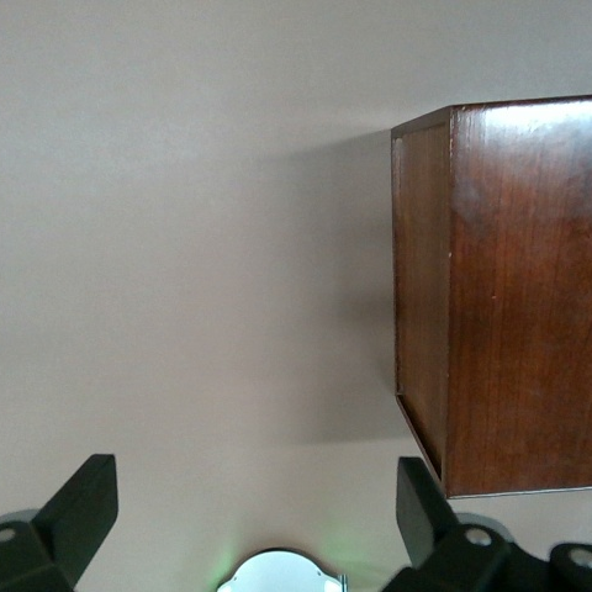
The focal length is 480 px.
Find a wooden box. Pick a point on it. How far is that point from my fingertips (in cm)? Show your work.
Where the fingertips would meet: at (256, 482), depth ≈ 16.4 cm
Wooden box: at (535, 206), depth ≈ 37.2 cm
Forward = object depth - fingertip depth = 37.2 - 16.4 = 20.8 cm
Right of the fingertips ≈ 20.6 cm
Down from the fingertips ≈ -13.7 cm
Total distance = sqrt(forward^2 + right^2 + down^2) = sqrt(20.8^2 + 20.6^2 + (-13.7)^2) = 32.3 cm
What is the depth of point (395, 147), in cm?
54.7
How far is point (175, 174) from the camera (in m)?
0.573
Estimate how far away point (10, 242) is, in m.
0.594
